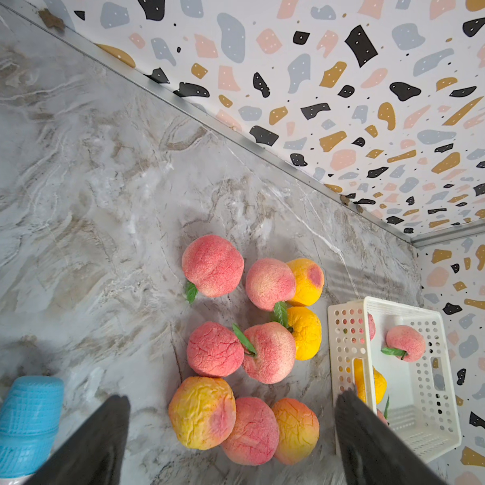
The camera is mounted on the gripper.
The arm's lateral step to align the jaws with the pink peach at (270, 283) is 5.1 cm to the right.
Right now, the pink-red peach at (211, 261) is 22.5 cm from the gripper tips.
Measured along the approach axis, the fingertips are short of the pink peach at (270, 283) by 24.2 cm.
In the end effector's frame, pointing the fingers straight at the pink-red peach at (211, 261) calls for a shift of 2.4 cm to the left and 6.4 cm down.
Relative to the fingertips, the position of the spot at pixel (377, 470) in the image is lower.
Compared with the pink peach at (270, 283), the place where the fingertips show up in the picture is lower.
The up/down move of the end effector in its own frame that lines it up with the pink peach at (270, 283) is 11.1 cm down.
